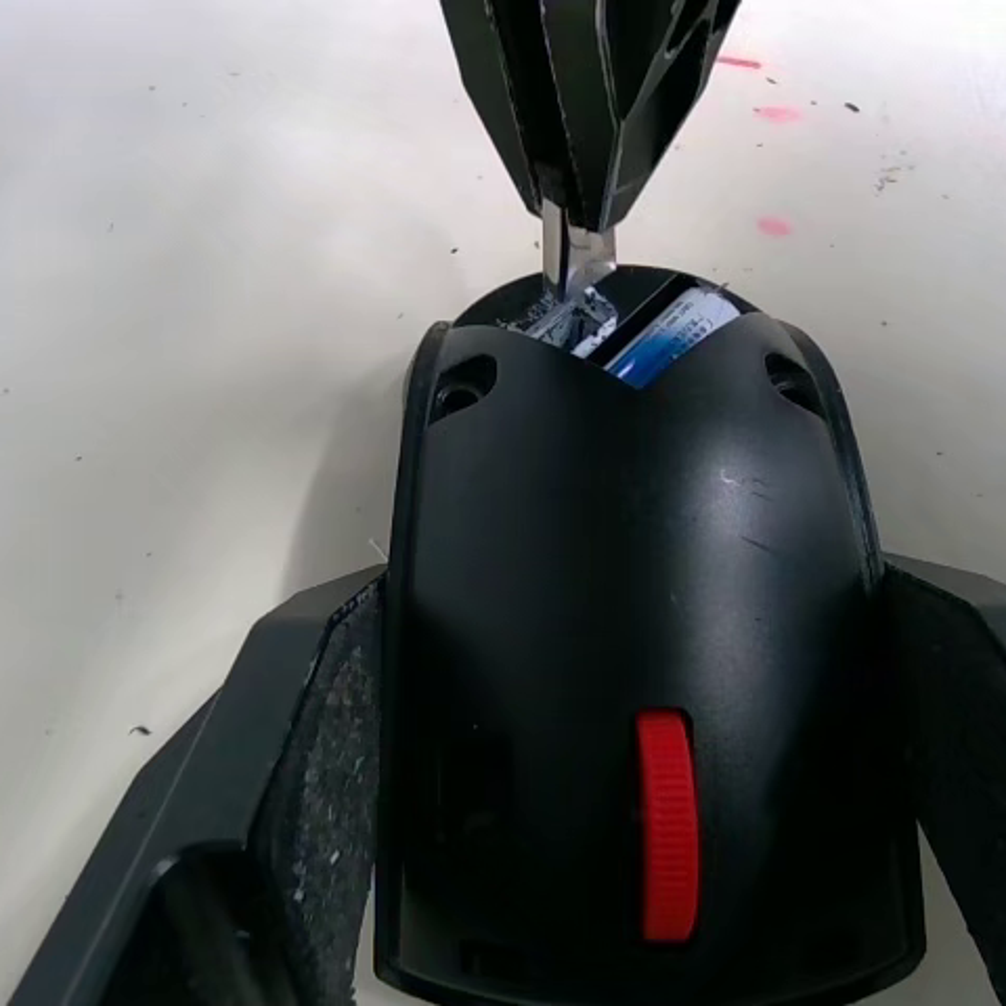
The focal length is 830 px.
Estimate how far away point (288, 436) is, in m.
0.125
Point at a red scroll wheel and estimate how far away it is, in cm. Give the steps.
Location: (663, 824)
Edge pixels: (667, 711), (672, 941)
Apparent size = √((672 - 667)² + (941 - 711)²) = 230 px
True size ≈ 2.0 cm
Depth = focal length · true size / apparent size = 830 · 2.0 / 230 = 7.2 cm
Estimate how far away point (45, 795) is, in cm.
9.5
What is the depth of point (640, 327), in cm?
11.1
